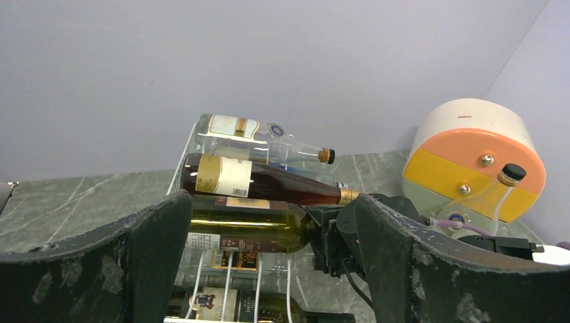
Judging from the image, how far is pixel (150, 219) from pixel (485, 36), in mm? 857
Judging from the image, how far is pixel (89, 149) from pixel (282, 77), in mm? 432
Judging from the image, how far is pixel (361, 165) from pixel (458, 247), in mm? 731
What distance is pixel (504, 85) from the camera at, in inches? 30.5
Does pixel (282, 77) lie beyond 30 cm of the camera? Yes
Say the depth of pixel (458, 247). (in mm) 79
